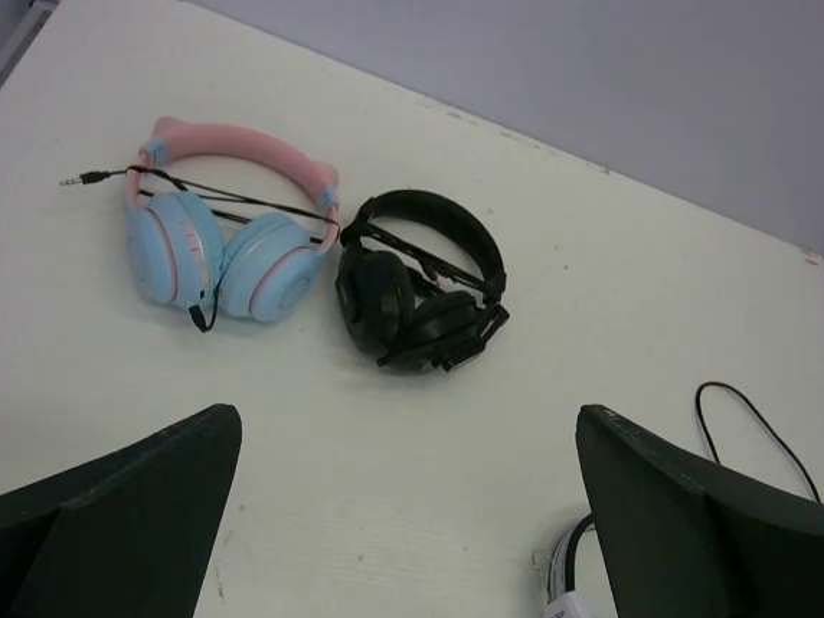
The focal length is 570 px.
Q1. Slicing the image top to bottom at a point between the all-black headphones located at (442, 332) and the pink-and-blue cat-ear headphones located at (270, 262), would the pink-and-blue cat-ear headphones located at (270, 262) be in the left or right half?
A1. left

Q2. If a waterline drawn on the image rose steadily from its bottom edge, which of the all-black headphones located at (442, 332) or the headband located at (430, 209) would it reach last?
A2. the headband

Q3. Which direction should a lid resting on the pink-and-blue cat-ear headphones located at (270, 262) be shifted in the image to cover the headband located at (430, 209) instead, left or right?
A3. right

